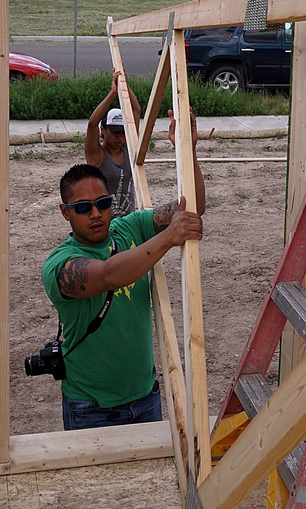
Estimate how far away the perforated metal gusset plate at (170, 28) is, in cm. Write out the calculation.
Opposite edges: (172, 11), (168, 45)
True size ≈ 15.7 cm
Apparent size = √((172 − 168)² + (45 − 11)²) = 34 px
Focal length ≈ 520 px
Depth = focal length × true size ÷ apparent size = 520 × 15.7 ÷ 34 = 240.1 cm
